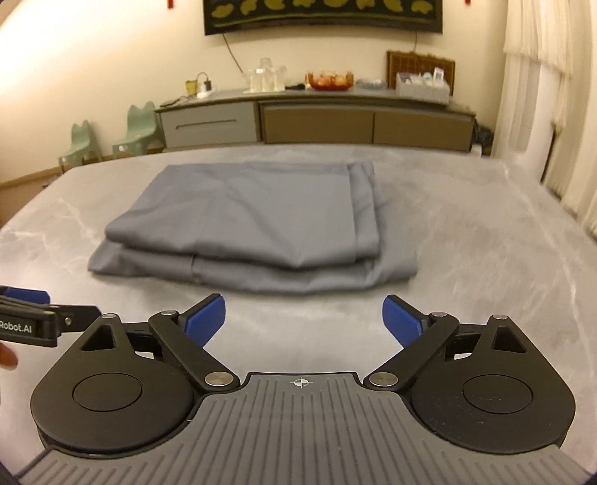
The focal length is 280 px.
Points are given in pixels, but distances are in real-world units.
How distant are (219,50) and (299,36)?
525 mm

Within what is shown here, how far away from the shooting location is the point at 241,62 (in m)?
1.503

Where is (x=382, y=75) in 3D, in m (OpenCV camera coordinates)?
(0.490, -1.041, 1.490)

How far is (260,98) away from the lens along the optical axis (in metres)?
1.334

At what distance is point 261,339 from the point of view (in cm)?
22.8

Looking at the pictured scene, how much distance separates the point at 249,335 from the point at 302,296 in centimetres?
6.4

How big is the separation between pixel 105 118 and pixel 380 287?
2531 mm

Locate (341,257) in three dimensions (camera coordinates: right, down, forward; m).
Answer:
(0.035, 0.017, 0.265)

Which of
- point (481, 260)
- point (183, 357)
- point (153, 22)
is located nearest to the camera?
point (183, 357)

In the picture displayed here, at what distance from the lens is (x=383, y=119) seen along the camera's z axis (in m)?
1.310

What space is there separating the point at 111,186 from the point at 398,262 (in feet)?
1.951

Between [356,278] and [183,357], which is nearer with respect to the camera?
[183,357]

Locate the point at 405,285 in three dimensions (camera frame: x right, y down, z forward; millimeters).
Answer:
(103, 46, 270)

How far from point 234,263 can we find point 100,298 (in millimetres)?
176

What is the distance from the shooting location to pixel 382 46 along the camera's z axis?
1374mm

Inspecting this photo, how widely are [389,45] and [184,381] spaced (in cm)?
188.4

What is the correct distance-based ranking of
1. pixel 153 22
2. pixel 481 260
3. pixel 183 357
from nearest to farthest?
pixel 183 357 → pixel 481 260 → pixel 153 22

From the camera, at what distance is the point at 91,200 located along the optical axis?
18.34 inches

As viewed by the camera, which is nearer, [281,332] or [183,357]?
[183,357]

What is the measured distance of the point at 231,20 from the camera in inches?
49.25

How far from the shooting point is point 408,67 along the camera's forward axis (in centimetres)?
140.4

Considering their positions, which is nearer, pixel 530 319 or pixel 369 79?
pixel 530 319

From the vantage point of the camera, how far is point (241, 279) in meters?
0.265
